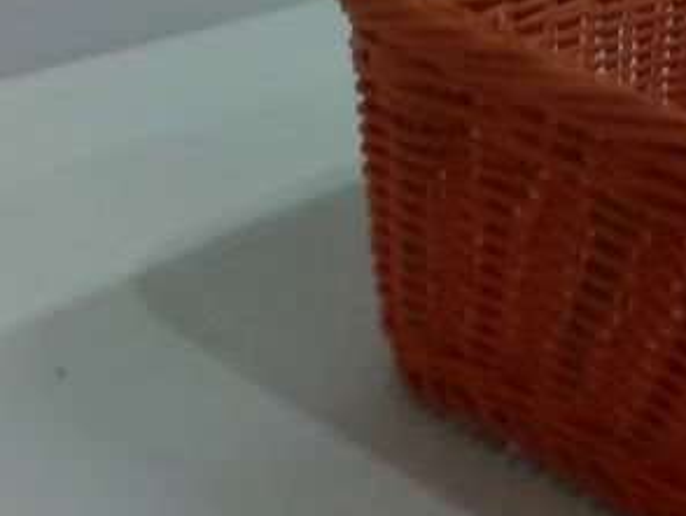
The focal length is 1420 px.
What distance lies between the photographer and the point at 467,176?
42.5cm

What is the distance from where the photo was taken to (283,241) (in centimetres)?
56.4

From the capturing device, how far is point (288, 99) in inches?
27.02

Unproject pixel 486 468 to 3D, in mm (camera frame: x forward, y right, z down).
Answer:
(469, 47, 69)

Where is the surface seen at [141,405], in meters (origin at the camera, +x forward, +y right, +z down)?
(0.451, -0.064, 0.047)

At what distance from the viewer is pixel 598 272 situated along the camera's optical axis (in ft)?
1.36

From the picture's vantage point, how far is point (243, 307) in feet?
1.69

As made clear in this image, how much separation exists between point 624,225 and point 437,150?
0.201 feet

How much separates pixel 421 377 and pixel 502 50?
130mm

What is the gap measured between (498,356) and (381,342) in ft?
0.24

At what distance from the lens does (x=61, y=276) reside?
50.3 cm

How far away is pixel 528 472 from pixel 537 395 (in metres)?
0.03

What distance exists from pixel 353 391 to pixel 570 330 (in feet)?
0.29

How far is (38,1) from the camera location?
2.002 feet

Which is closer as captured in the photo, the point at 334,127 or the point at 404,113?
the point at 404,113

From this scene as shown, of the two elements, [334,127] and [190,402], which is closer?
[190,402]

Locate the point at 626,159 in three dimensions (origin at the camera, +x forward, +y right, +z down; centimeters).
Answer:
(38.9, 7.6, -2.7)

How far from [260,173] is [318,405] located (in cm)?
16.1

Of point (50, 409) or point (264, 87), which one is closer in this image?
point (50, 409)

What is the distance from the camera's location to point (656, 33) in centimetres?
61.7

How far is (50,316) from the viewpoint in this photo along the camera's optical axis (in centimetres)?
48.0
